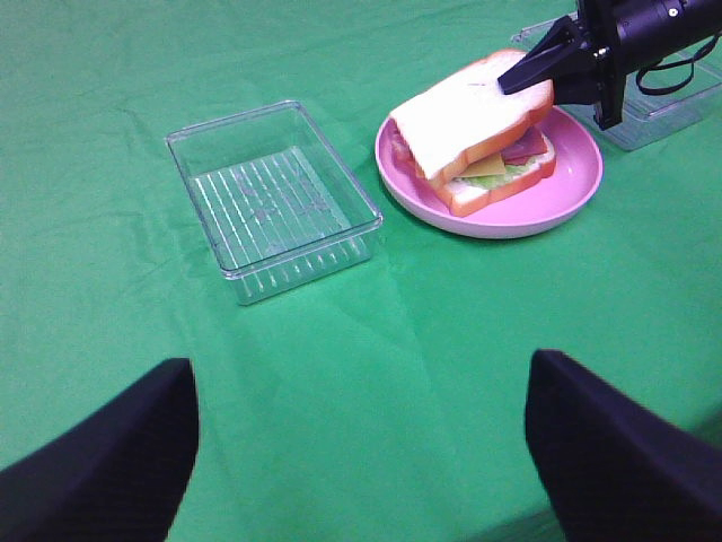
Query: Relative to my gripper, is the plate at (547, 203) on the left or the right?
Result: The answer is right.
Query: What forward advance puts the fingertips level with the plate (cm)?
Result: I'd say 39.2 cm.
